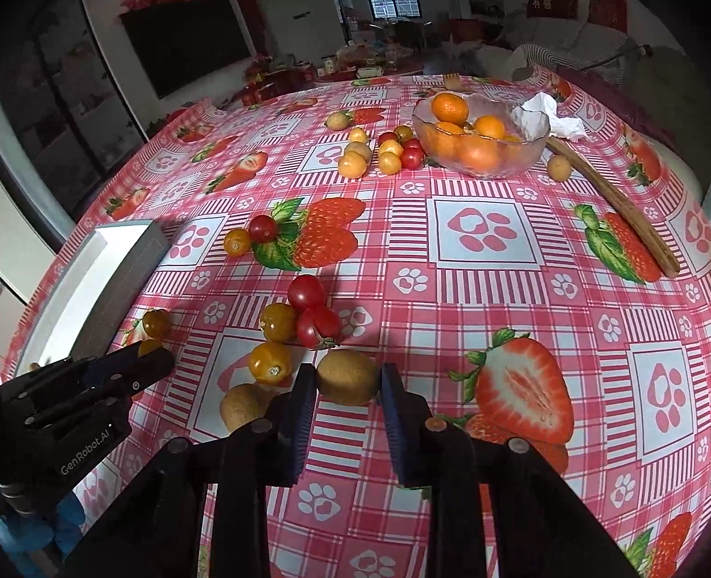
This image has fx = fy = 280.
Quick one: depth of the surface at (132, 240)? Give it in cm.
~26.1 cm.
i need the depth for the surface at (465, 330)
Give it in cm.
~13.5 cm.
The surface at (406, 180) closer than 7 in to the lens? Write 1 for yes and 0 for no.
0
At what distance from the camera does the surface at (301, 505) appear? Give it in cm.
~9.7 cm.
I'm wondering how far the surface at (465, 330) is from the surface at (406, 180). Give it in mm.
~142 mm.
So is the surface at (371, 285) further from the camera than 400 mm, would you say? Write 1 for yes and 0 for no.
0
